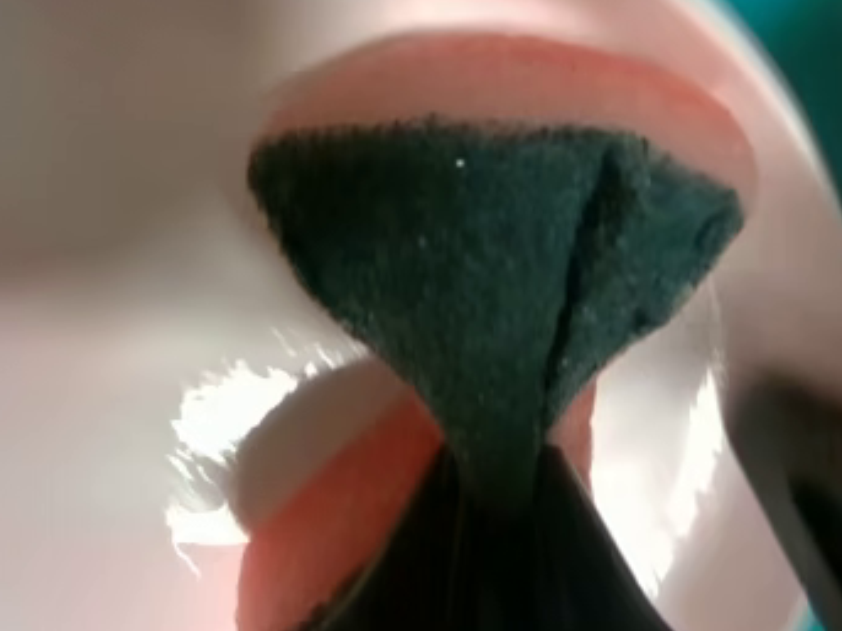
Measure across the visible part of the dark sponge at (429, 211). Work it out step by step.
Physical size ≈ 4.6 cm
Endpoints: (325, 130), (614, 354)
Apparent size = √((614 − 325)² + (354 − 130)²) = 366 px
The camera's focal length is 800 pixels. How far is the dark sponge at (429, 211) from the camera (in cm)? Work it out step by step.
Depth = focal length × physical size / apparent size = 800 × 4.6 / 366 = 10.1 cm
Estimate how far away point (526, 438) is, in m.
0.09
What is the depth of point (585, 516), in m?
0.07
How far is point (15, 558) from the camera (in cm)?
10.4
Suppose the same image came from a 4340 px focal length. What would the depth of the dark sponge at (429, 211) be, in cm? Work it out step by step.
Depth = focal length × physical size / apparent size = 4340 × 4.6 / 366 = 54.5 cm
